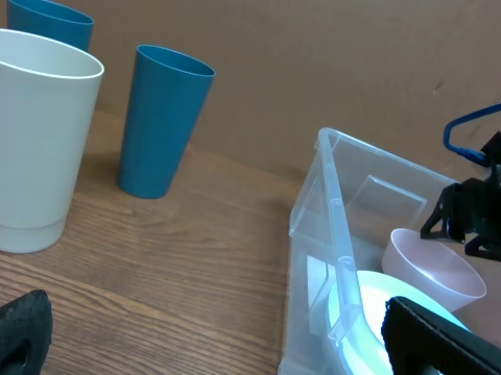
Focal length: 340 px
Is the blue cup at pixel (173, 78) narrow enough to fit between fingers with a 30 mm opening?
No

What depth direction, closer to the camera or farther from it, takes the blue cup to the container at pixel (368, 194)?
Farther

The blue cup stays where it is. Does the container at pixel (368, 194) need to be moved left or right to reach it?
Left

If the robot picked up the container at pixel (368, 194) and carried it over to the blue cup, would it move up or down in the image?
Up

